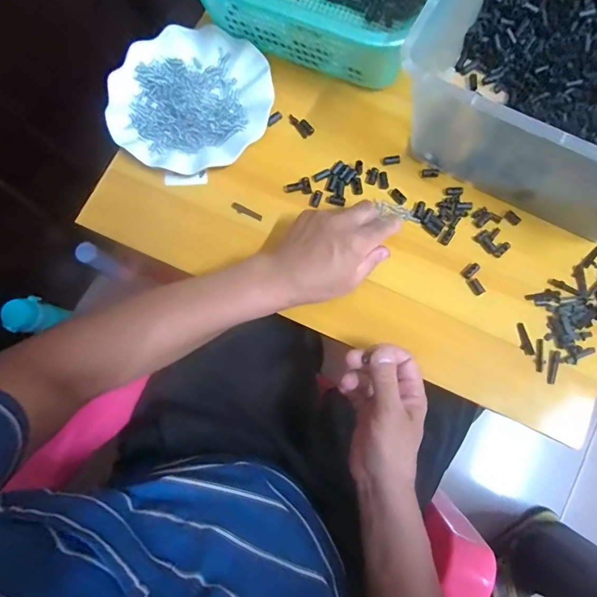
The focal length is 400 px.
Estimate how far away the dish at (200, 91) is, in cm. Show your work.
Edge pixels: (107, 101), (274, 100)
Actual size ≈ 19.3 cm
Apparent size = √((274 - 107)² + (101 - 100)²) = 167 px
Depth = focal length · actual size / apparent size = 400 · 19.3 / 167 = 46.2 cm
